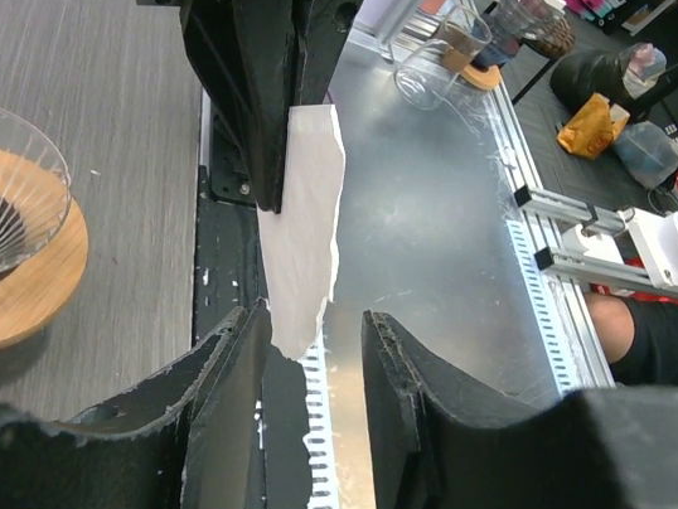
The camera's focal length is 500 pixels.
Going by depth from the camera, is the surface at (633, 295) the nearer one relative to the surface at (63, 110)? no
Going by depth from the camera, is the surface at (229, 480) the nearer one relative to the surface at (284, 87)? yes
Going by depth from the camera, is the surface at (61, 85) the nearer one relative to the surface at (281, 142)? no
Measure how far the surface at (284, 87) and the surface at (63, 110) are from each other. 0.40 m
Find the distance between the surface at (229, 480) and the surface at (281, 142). 0.12 m
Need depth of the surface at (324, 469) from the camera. 0.43 m
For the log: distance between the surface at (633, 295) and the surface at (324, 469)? 0.70 m
